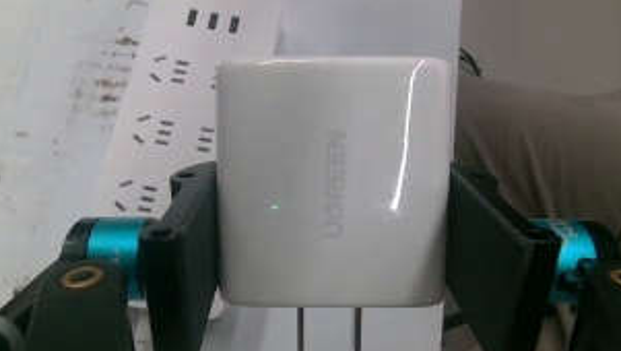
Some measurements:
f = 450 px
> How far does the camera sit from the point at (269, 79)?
9.1 centimetres
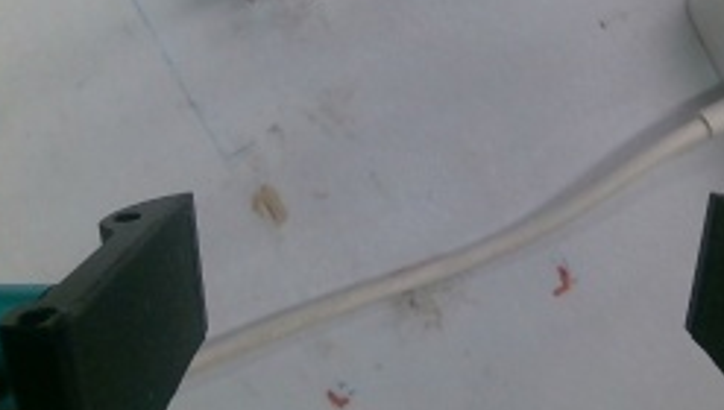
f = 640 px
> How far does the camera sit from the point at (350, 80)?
23.5 centimetres
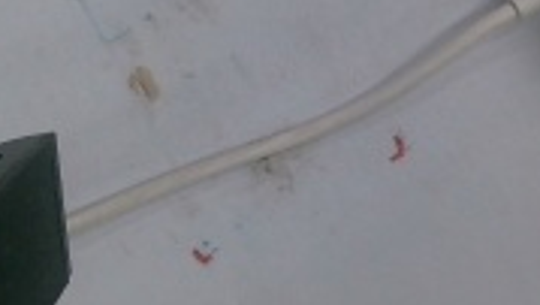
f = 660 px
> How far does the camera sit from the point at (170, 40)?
28.3 centimetres
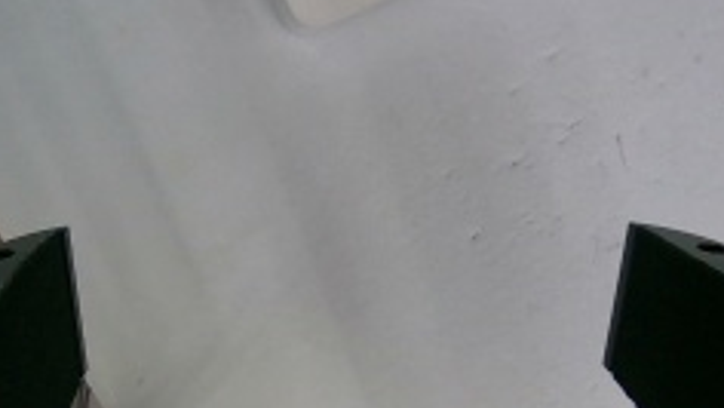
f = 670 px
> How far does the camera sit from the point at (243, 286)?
26.3 centimetres
